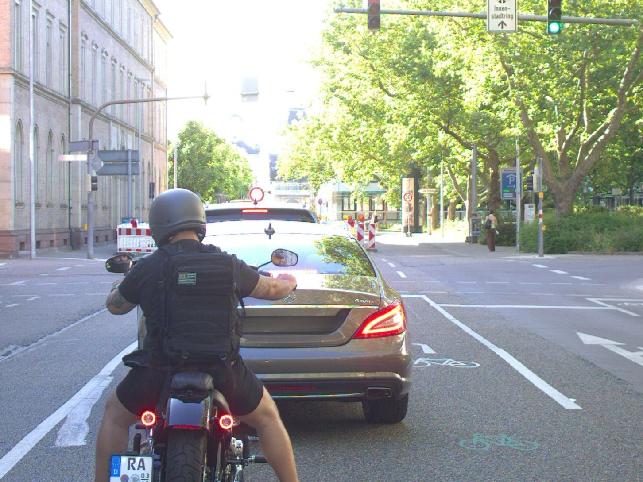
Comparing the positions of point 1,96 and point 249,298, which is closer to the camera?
point 249,298

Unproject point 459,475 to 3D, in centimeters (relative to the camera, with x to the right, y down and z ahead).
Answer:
(81, 136, 889)

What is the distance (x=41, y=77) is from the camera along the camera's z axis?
166 feet

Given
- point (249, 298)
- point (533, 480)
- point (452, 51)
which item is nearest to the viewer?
point (249, 298)

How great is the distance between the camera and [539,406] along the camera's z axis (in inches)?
468

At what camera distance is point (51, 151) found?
53711 mm

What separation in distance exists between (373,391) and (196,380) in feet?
10.1

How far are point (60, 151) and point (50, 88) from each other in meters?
2.91

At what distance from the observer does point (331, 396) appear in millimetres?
9625

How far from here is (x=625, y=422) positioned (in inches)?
438

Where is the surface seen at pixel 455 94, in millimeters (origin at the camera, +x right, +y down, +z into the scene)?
(6150, -6682, 69809)

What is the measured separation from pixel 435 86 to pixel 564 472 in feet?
205

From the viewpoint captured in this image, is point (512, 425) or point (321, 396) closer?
point (321, 396)

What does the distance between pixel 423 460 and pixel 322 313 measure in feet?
3.72

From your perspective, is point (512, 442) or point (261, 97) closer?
point (512, 442)

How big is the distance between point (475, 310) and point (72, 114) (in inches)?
1440

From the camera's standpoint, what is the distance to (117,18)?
67.7m

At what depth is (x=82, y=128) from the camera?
2372 inches

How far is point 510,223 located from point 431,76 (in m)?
10.8

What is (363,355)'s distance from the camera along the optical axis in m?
9.69

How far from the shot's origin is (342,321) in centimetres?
962

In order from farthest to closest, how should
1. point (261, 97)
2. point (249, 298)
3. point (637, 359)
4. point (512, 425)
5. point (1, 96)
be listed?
point (261, 97) > point (1, 96) > point (637, 359) > point (512, 425) > point (249, 298)

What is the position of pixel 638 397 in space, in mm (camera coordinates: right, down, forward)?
(2629, 1294, 12628)
